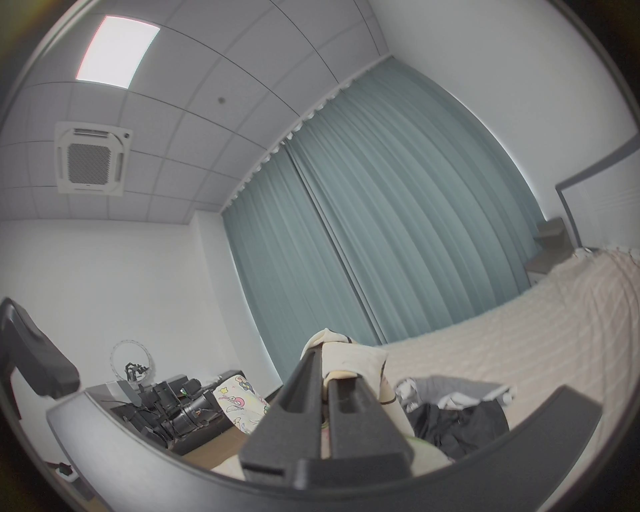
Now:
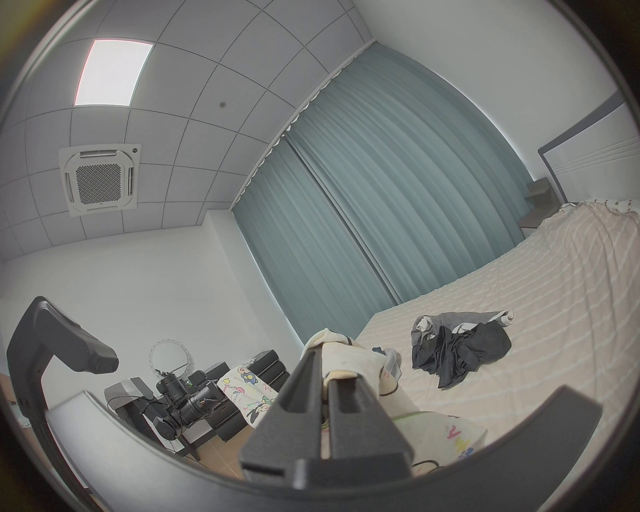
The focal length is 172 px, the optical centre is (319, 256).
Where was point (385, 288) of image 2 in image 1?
[369, 323]
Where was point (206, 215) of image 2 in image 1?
[193, 215]
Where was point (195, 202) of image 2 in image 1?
[184, 200]
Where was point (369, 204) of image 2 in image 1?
[363, 228]
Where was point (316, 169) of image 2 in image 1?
[311, 183]
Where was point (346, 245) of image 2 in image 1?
[332, 270]
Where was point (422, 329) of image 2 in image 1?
[403, 395]
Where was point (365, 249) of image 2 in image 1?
[352, 278]
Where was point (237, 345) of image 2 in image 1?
[204, 358]
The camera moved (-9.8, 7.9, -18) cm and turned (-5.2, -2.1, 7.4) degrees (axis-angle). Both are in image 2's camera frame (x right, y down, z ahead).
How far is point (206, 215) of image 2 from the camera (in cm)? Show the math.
Same point in image 1: (193, 215)
Lens distortion: too large to triangulate
Depth ≈ 255.1 cm
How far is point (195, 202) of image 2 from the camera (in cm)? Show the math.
Same point in image 1: (184, 200)
Lens distortion: too large to triangulate
Depth ≈ 219.6 cm
